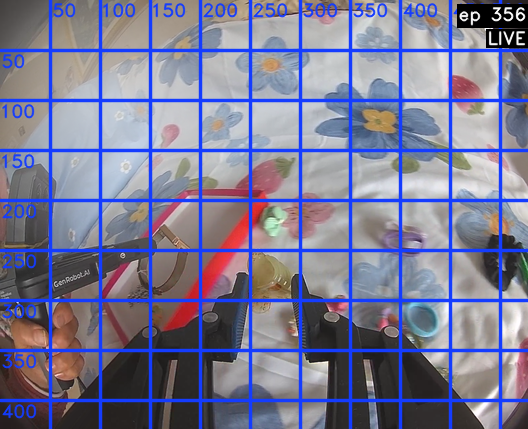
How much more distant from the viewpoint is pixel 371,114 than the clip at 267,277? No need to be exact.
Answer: That's about 0.25 meters.
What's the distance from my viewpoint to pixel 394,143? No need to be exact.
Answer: It's 0.31 meters away.
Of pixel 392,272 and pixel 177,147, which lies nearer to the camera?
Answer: Pixel 392,272, by the look of it.
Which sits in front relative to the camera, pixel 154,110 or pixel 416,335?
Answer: It's pixel 416,335.
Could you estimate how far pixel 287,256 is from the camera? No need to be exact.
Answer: 0.24 meters, roughly.
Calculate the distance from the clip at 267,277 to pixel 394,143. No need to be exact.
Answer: Straight line: 0.36 meters.
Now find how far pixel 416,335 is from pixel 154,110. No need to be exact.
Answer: I get 0.90 meters.
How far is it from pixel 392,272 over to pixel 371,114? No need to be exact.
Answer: 0.36 meters or so.
